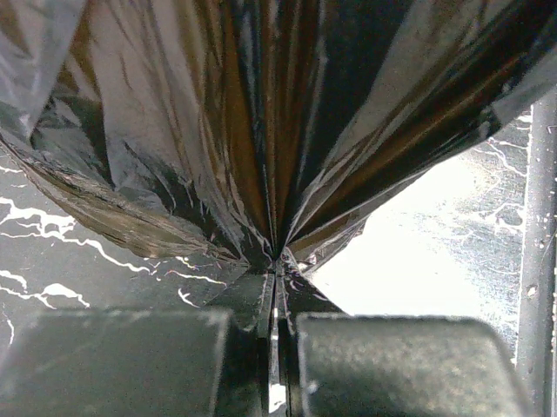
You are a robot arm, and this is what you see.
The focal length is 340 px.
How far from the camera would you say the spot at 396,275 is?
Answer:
11.0 in.
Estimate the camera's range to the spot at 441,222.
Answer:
11.6 in.
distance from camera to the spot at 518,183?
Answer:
12.1 in.
